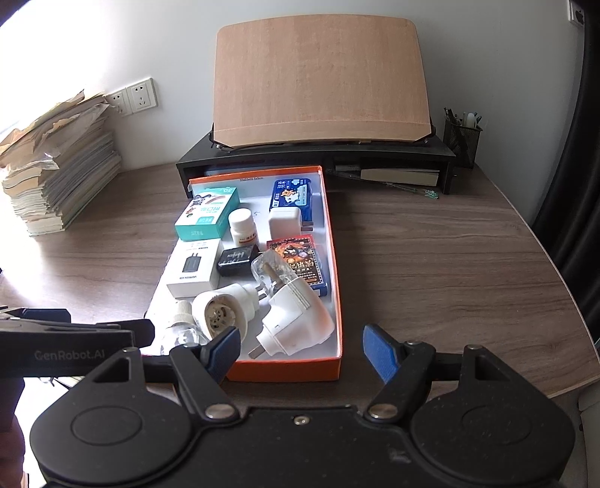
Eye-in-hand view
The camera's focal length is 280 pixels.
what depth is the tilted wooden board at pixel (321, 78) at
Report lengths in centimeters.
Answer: 41.3cm
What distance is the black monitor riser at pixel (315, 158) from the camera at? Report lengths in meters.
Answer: 0.447m
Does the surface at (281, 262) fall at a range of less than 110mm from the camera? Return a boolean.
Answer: false
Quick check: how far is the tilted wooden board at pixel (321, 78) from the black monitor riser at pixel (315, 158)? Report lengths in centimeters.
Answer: 15.1cm
